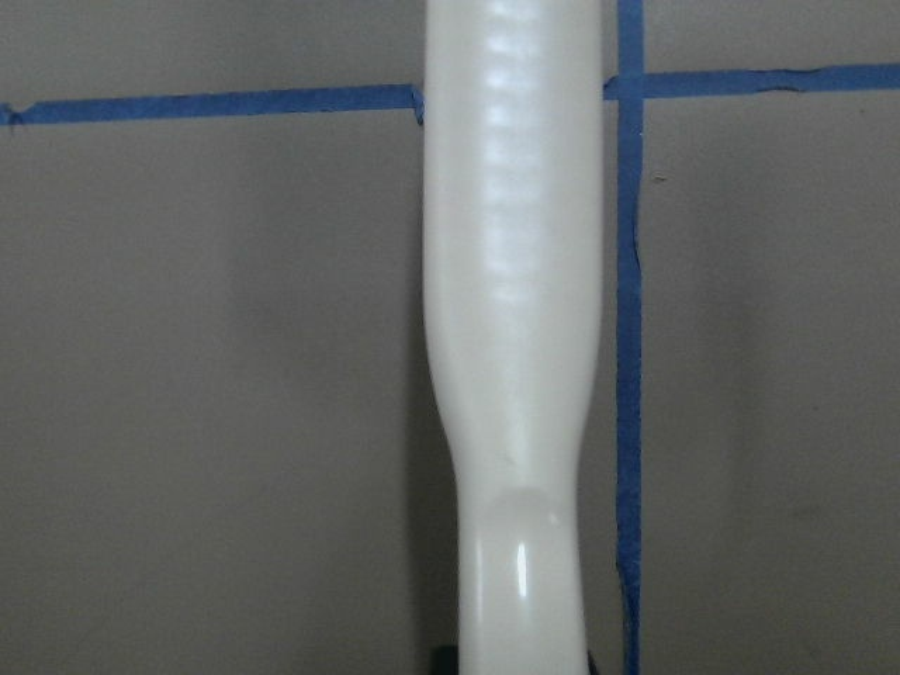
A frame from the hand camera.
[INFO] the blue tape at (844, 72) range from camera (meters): 0.26
